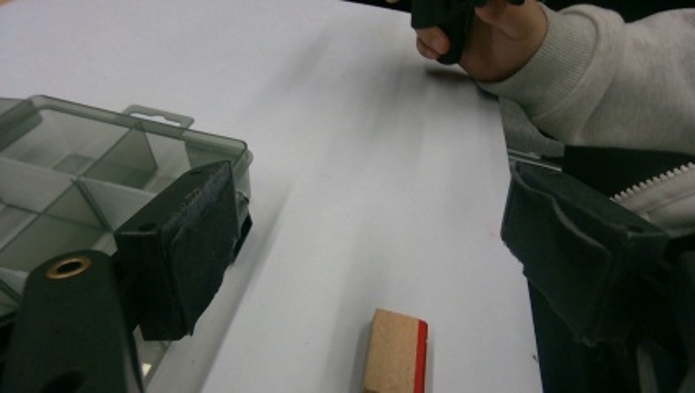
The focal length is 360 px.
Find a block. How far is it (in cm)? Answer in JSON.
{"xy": [395, 352], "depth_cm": 15.3}
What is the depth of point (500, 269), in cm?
20.8
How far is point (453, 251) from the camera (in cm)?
21.3
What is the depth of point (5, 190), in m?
0.184
